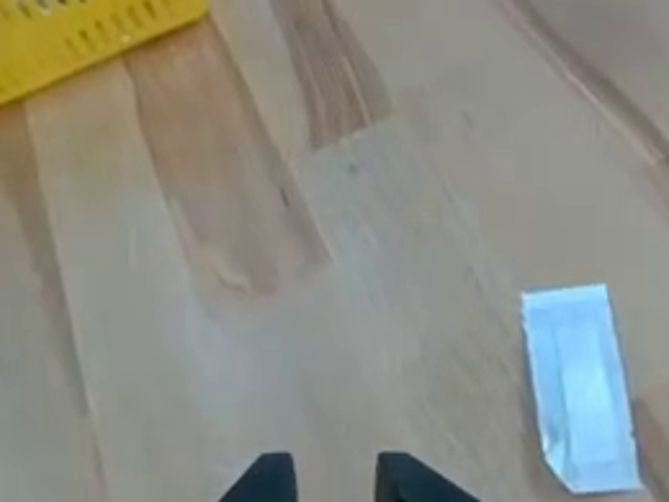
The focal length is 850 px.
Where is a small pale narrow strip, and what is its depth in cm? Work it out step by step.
Pixel: (577, 387)
Edge pixels: (531, 399), (627, 383)
Span in pixels = sqrt((627 - 531)^2 + (399 - 383)^2) = 97 px
Real span ≈ 2.4 cm
Depth = focal length * real span / span in pixels = 850 * 2.4 / 97 = 21.0 cm
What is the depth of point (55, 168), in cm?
32.3
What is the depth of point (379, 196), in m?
0.267
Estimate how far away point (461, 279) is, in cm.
24.2
